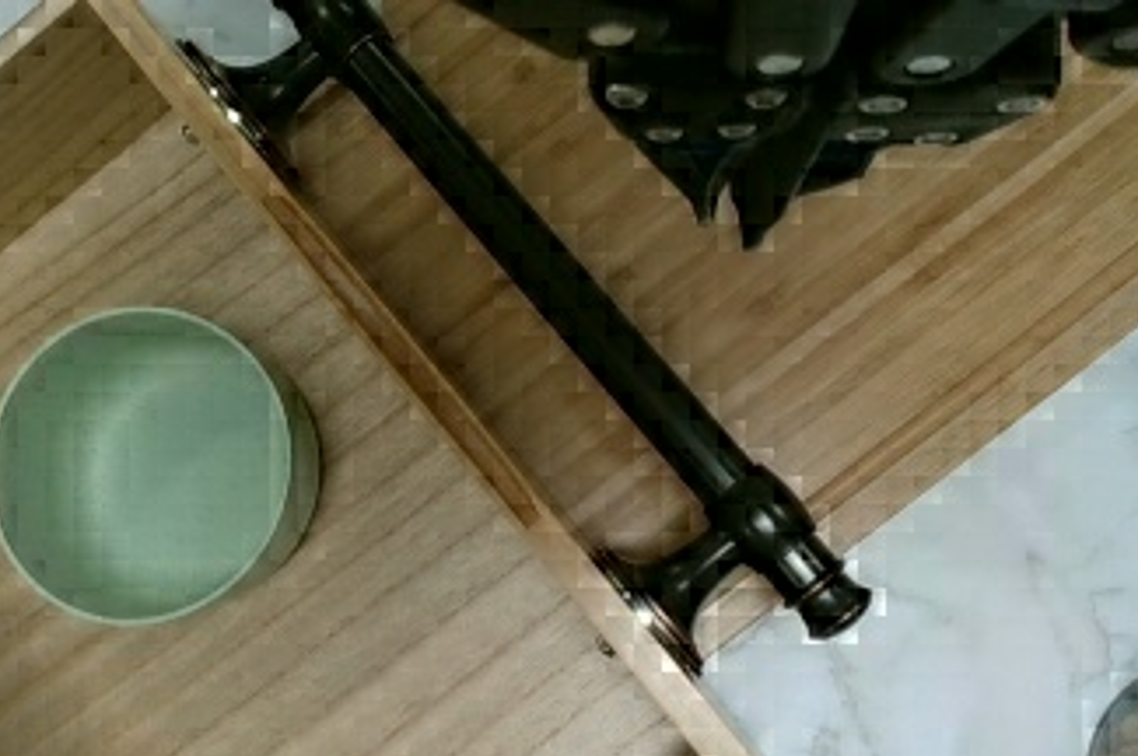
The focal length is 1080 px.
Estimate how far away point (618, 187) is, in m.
0.440
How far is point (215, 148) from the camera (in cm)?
34.5
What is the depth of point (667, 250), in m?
0.435
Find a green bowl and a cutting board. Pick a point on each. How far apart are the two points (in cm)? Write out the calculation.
Green bowl: at (141, 463), depth ≈ 41.8 cm
Cutting board: at (992, 264), depth ≈ 42.1 cm
Offset in the image plane ≈ 33.8 cm
Depth offset = 42.1 − 41.8 = 0.3 cm
Distance = √(offset in the image plane² + depth offset²) = √(33.8² + 0.3²) = 33.8 cm
